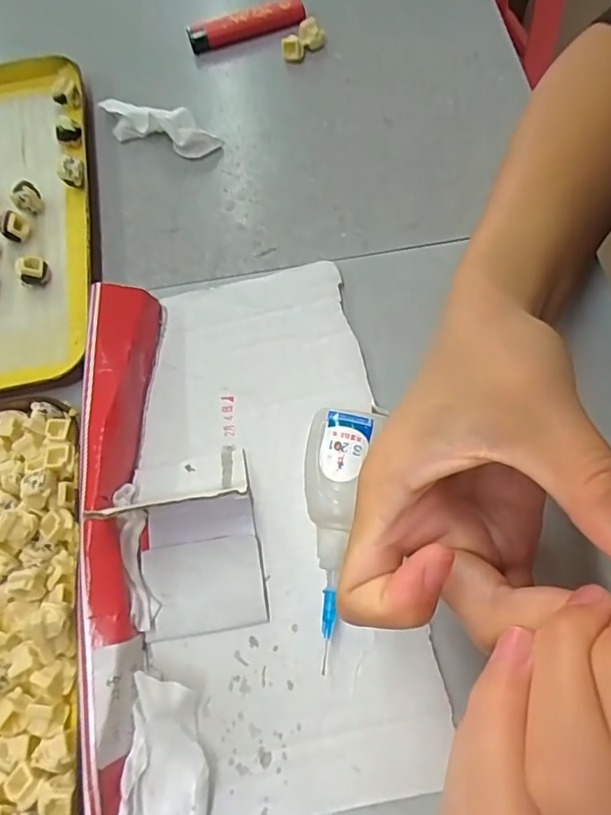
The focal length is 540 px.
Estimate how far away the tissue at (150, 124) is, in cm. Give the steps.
Edge pixels: (99, 107), (218, 137)
Real size ≈ 7.4 cm
Size in the image = √((218 - 99)² + (137 - 107)²) = 123 px
Distance = focal length · real size / size in the image = 540 · 7.4 / 123 = 32.5 cm
